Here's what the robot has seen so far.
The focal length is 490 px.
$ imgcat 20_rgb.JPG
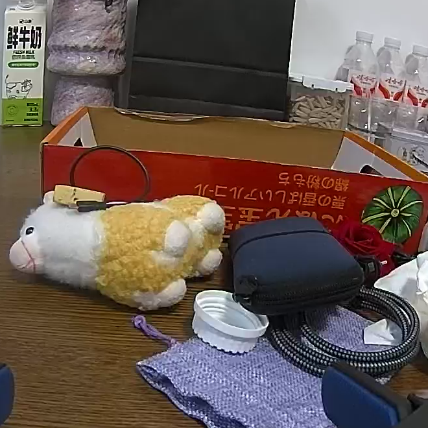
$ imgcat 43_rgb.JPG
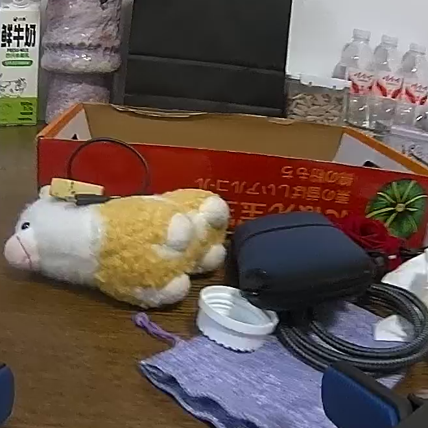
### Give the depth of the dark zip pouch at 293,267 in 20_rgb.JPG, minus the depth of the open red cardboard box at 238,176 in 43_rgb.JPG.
-9.9 centimeters

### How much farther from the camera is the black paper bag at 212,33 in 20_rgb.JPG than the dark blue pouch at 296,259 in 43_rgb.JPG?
47.7 centimeters

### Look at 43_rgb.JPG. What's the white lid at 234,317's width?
about 2.7 centimeters

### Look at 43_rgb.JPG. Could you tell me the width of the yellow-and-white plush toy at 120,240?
about 5.7 centimeters

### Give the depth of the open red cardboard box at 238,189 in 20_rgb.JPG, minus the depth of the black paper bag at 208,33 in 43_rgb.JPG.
-34.9 centimeters

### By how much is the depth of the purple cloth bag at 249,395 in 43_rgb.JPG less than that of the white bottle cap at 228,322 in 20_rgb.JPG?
4.9 centimeters

